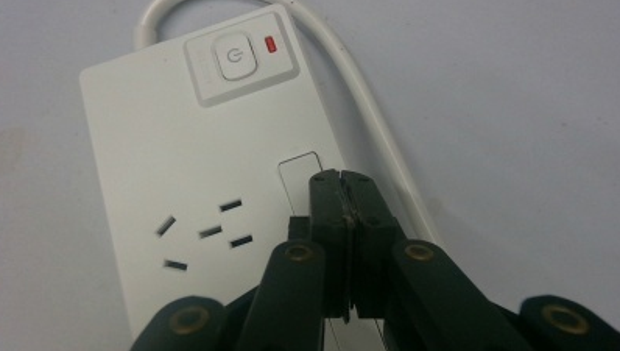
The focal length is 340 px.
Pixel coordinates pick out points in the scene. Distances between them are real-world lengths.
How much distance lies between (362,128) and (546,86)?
79 mm

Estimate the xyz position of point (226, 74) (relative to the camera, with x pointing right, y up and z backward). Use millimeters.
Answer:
(-29, 36, -119)

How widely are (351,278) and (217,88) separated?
0.263 ft

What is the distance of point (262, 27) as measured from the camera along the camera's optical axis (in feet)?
0.404

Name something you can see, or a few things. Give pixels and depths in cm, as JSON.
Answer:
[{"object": "power strip", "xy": [172, 180], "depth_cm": 11.6}, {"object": "red light", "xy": [271, 44], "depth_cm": 12.1}, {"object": "power button", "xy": [236, 56], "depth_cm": 12.1}]

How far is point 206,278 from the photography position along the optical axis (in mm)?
109

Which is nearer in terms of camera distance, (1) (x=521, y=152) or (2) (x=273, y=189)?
(2) (x=273, y=189)

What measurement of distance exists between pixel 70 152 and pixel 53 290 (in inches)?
2.30

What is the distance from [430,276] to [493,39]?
5.06 inches

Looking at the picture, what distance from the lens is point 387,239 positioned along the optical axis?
0.073 meters

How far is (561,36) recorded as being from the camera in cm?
14.6

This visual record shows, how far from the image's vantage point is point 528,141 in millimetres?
137

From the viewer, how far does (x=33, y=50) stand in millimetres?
161

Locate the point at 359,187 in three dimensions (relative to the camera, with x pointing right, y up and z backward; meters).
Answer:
(0.013, -0.003, -0.087)

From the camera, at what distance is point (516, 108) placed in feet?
0.460

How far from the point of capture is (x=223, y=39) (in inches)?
4.83

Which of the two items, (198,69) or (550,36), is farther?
(550,36)
